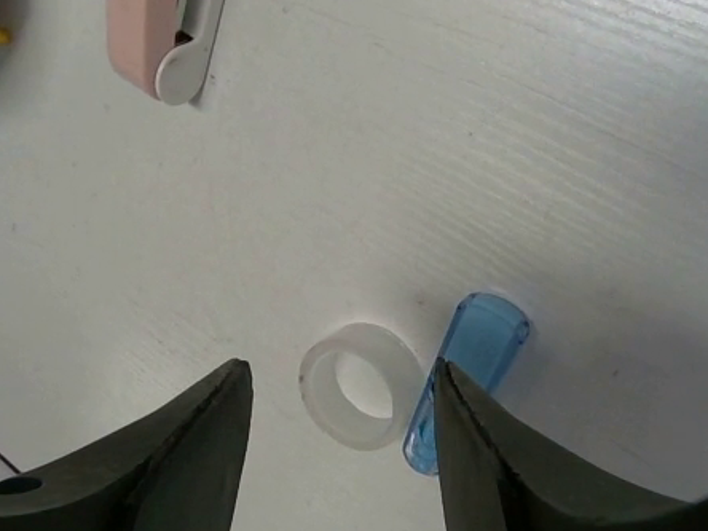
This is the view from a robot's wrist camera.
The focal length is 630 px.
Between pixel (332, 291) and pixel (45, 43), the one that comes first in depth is pixel (332, 291).
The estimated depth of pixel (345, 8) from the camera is 0.23 m.
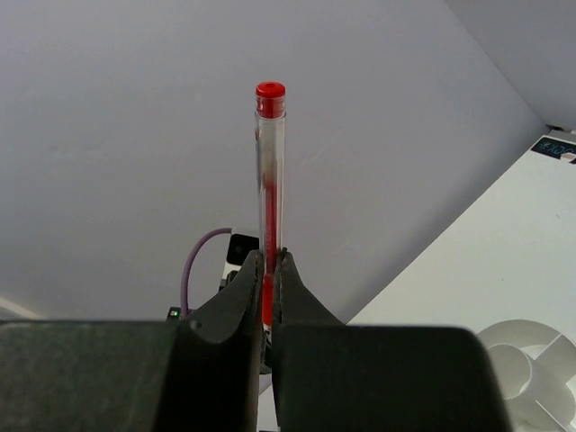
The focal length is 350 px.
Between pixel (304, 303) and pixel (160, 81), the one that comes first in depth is pixel (304, 303).
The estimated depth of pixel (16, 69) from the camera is 0.59 m.
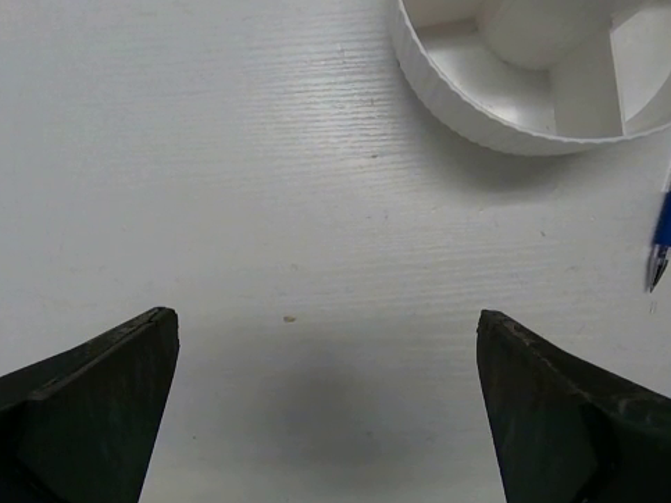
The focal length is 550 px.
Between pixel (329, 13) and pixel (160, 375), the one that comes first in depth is pixel (160, 375).
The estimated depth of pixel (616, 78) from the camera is 0.19 m.
